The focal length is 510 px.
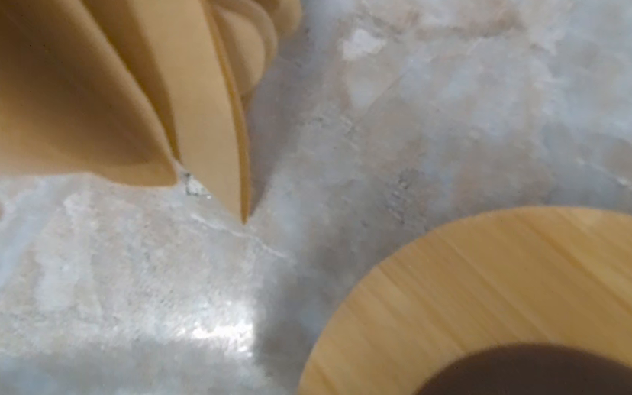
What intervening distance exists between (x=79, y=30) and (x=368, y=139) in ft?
0.178

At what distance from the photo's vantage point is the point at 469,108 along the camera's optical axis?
0.321ft

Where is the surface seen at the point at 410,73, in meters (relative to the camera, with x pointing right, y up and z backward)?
(0.018, 0.023, -0.099)

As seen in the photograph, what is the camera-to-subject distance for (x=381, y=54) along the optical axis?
99 mm

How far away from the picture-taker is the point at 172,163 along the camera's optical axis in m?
0.100

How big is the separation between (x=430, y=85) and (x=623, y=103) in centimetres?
3.6

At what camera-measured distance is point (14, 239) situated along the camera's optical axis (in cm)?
12.3

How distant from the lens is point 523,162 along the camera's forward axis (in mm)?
98

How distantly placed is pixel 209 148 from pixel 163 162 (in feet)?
0.045

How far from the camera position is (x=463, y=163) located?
10.0 centimetres

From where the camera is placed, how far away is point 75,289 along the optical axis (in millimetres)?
123

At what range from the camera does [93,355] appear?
4.96 inches

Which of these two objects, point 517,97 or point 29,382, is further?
point 29,382

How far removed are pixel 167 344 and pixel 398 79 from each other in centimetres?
7.6

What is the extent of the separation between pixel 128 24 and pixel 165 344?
7.4 centimetres

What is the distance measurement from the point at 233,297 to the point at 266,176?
2.7 centimetres

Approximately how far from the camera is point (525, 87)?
95mm

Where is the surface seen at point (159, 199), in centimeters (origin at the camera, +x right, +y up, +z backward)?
(-3.4, 0.0, -11.4)

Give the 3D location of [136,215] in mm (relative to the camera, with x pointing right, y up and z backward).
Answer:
(-40, -3, -116)
